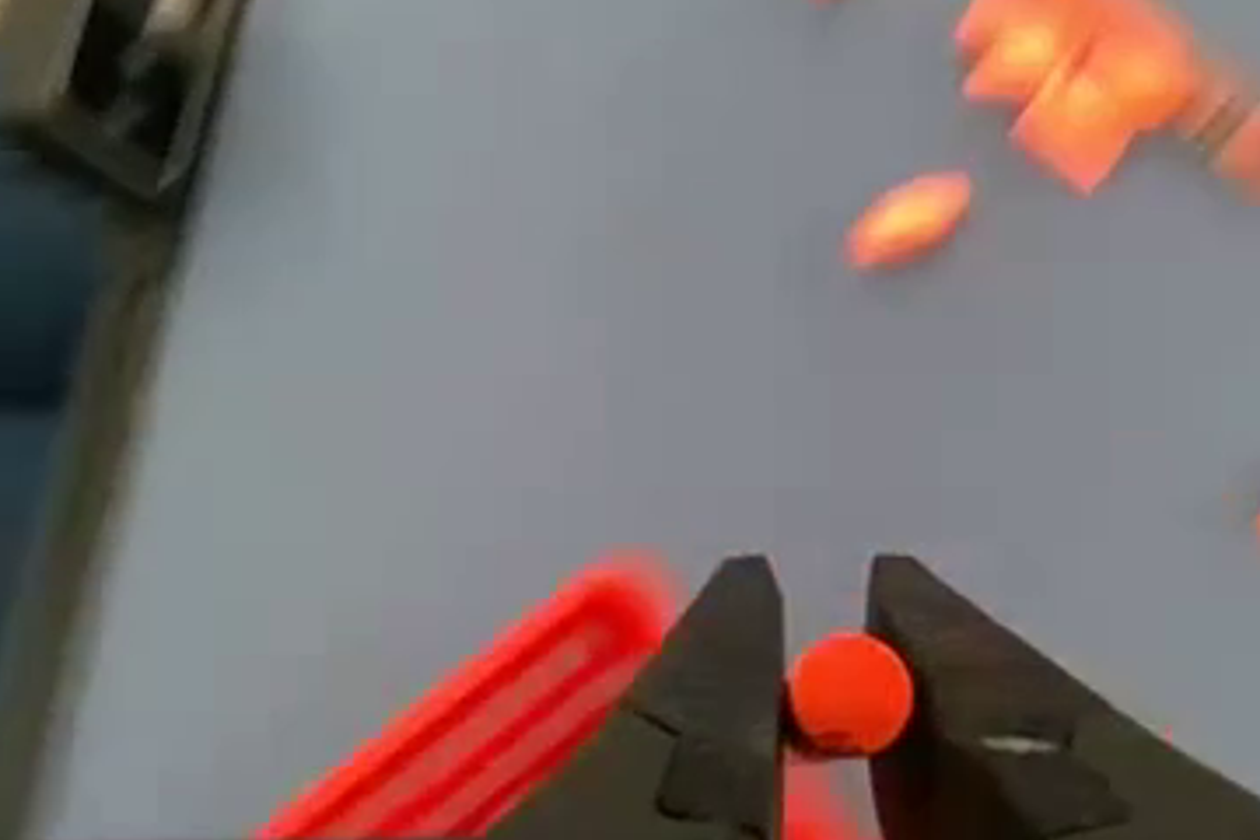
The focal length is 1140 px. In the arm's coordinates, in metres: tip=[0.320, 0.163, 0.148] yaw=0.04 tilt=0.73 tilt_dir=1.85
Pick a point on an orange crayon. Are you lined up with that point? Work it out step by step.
Orange crayon: at (848, 687)
Where the gripper would land if lowered straight down: (904, 750)
Offset right in the picture ≈ 0.005 m (as if seen from straight overhead; perspective puts the point's pixel left of the landing spot)
Offset up in the picture ≈ -0.009 m (as if seen from straight overhead; perspective puts the point's pixel above the landing spot)
Picture right, in the arm's axes = (cos(yaw), sin(yaw)) = (cos(0.04), sin(0.04)) = (0.999, 0.040)
Picture up, in the arm's axes = (-sin(yaw), cos(yaw)) = (-0.040, 0.999)
Move = offset right × picture right + offset up × picture up = 0.005 × (0.999, 0.040) + (-0.009) × (-0.040, 0.999) = (0.005, -0.009) m
Goal = tip + move = (0.320, 0.163) + (0.005, -0.009) = (0.325, 0.154) m
Length of the move = √(0.005² + (-0.009)²) = 0.010 m
Lined up (within 0.02 m)? 0.010 < 0.02, so yes
